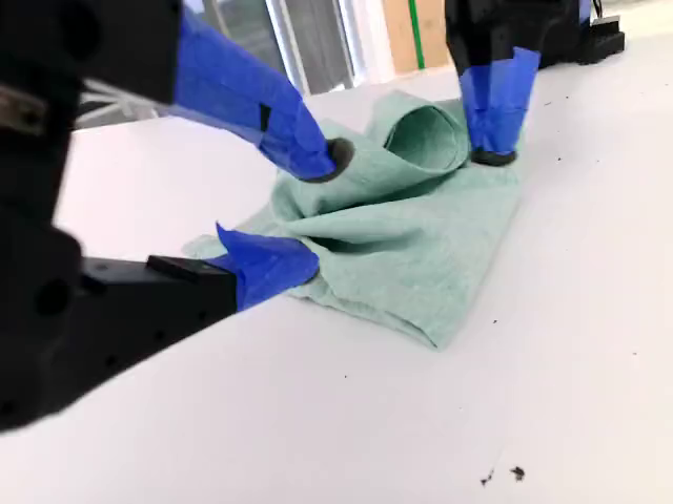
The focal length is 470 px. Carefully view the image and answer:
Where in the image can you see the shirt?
(421, 253)

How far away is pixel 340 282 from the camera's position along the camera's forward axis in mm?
201

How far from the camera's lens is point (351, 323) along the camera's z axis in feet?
0.648

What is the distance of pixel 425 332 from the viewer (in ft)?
0.580
